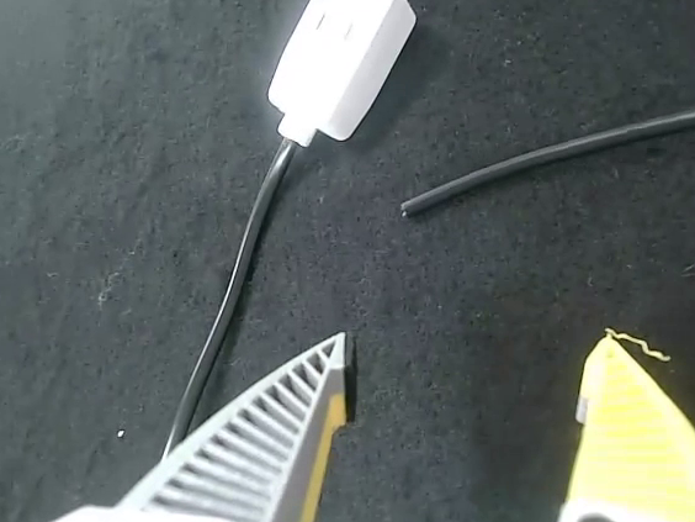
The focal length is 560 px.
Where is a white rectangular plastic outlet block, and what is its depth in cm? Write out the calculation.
Pixel: (356, 25)
Opposite edges: (292, 33), (383, 82)
Span in pixels = √((383 - 292)² + (82 - 33)²) = 103 px
Physical span ≈ 3.4 cm
Depth = focal length × physical span / span in pixels = 560 × 3.4 / 103 = 18.5 cm
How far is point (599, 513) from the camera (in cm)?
7.8
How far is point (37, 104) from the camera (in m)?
0.263
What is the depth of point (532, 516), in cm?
14.2
